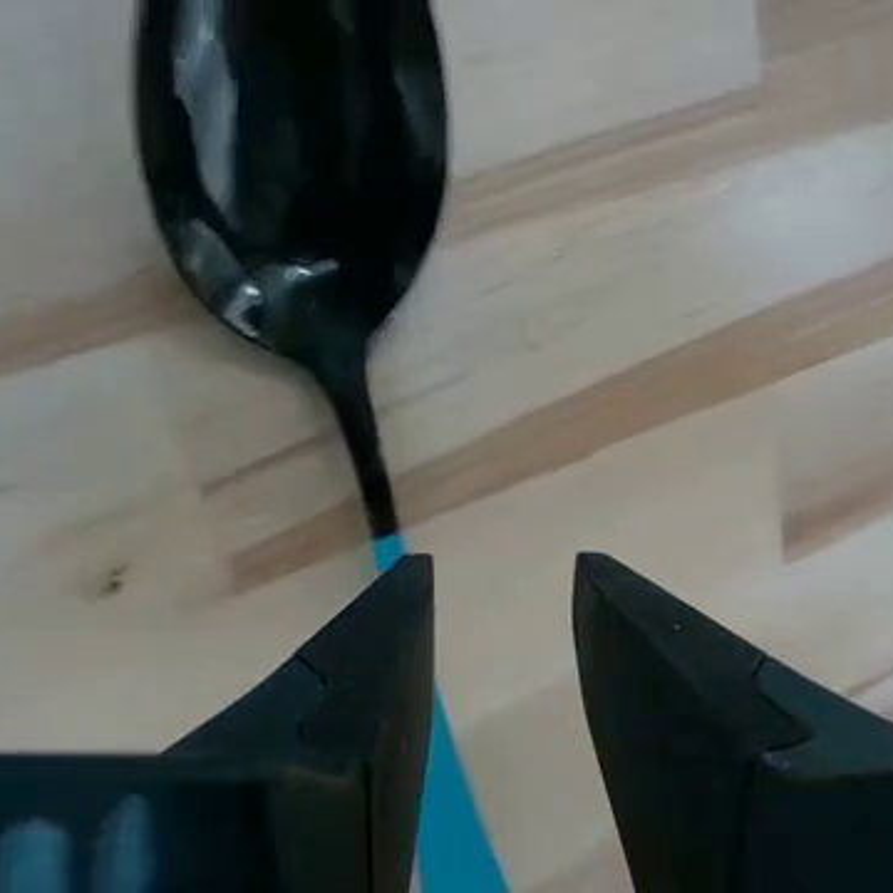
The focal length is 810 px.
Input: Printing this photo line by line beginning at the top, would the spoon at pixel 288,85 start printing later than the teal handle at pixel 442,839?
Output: no
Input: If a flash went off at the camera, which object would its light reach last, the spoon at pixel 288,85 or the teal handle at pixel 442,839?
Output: the teal handle
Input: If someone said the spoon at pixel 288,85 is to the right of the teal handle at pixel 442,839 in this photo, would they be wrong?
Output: yes
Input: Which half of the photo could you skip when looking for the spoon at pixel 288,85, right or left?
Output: right
